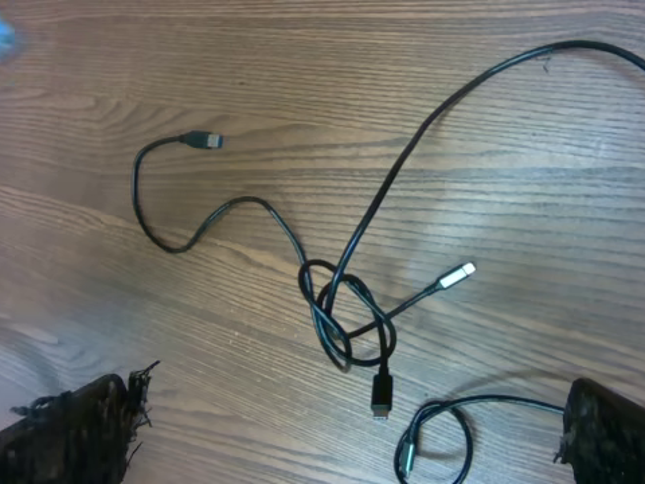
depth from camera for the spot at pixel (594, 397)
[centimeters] 8.2 cm.
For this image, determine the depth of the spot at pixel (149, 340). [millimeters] 474 mm.
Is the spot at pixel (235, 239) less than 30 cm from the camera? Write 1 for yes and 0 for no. 0
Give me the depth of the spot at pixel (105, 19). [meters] 0.490 m.
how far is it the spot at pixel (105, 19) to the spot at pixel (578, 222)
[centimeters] 51.4 cm.
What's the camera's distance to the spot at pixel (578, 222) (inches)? 11.5 in.
